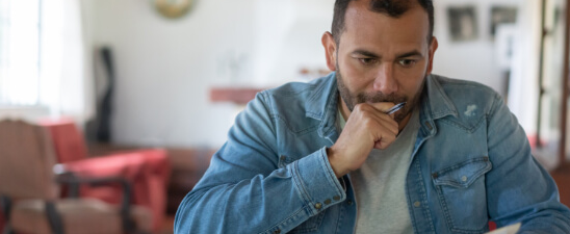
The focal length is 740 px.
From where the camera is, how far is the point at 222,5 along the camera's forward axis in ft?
21.8

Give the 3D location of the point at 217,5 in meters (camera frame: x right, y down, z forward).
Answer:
(-0.60, -1.00, 6.64)

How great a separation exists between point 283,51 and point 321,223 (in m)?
5.39

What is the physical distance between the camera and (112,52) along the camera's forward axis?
673 cm

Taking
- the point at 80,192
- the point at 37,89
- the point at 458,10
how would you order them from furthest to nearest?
the point at 458,10 → the point at 37,89 → the point at 80,192

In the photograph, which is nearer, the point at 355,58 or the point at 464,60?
the point at 355,58

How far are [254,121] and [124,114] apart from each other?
5566 mm

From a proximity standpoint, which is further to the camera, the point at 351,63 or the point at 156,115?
the point at 156,115

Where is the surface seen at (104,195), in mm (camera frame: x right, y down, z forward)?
(-1143, 495, 4708)

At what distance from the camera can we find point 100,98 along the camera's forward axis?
6.65m

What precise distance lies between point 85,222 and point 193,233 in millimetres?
2469

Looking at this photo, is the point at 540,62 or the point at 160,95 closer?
the point at 540,62

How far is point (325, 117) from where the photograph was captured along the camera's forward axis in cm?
143

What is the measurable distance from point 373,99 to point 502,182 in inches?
11.6

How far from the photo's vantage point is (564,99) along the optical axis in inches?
152

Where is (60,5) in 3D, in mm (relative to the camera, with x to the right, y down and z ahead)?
(-1767, -878, 5891)

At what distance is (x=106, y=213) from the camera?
12.0ft

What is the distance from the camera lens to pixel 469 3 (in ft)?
22.8

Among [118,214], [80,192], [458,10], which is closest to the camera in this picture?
[118,214]

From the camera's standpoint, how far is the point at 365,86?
1346mm

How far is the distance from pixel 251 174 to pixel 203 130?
540cm

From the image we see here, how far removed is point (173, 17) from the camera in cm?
668

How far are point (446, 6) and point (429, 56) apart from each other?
19.2 ft
